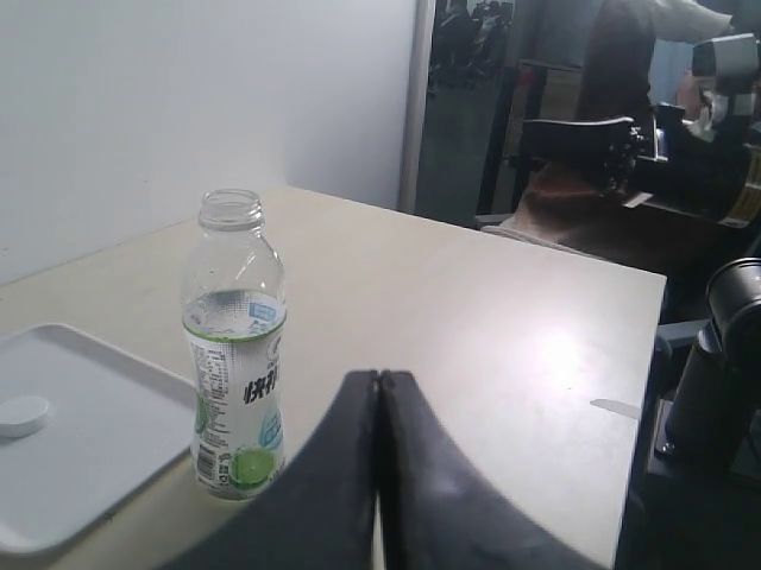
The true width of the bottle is 2 in.
